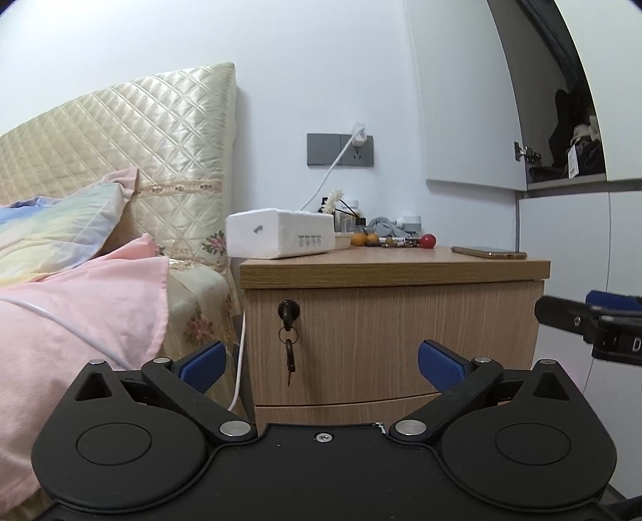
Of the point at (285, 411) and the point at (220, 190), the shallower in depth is the point at (285, 411).
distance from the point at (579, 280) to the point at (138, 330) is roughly 838 millimeters
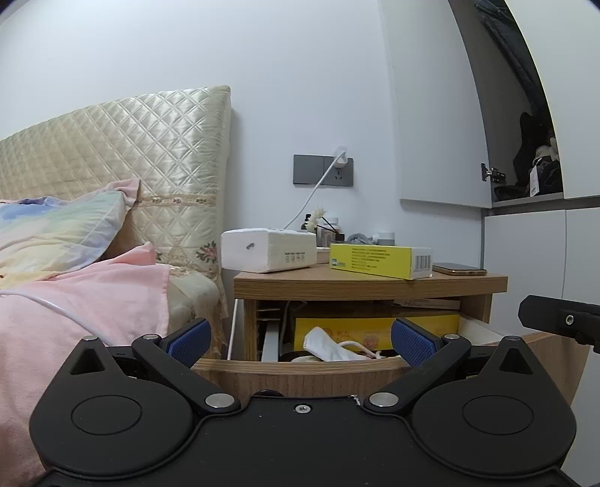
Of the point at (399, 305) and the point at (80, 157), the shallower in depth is the point at (399, 305).
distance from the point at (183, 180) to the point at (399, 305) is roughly 539 millimeters
